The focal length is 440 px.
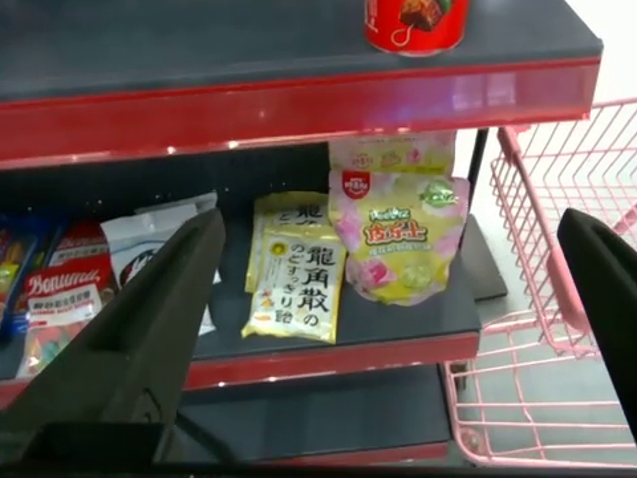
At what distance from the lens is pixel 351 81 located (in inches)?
10.95

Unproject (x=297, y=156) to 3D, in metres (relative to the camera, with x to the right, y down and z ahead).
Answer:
(-0.032, -0.136, 0.721)

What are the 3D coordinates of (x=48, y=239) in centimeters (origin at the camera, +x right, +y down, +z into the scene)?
(-44.2, 0.1, 75.6)

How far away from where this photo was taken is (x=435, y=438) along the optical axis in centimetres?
88.0

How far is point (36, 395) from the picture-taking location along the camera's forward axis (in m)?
0.072

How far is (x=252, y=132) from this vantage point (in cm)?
29.2

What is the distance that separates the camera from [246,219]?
2.477 ft

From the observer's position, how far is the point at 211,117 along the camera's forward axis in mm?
288

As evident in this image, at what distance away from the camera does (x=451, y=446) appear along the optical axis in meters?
0.890

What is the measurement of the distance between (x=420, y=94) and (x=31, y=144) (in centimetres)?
25.4

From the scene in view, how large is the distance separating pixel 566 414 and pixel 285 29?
1.044 metres

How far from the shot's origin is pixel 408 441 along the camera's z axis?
2.903 ft

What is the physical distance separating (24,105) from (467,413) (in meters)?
0.924

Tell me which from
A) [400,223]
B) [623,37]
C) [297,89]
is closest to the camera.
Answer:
[297,89]

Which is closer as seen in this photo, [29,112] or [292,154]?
[29,112]

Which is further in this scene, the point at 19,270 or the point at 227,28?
the point at 19,270

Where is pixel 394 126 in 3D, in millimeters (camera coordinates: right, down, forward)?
(52, -76, 291)

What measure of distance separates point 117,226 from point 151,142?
0.443 meters

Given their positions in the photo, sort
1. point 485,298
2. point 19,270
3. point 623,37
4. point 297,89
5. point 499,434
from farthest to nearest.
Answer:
point 623,37
point 485,298
point 499,434
point 19,270
point 297,89

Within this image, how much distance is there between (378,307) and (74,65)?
1.526 feet

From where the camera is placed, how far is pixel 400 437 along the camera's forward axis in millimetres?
890

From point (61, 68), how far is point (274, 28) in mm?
142

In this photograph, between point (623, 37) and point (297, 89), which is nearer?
point (297, 89)
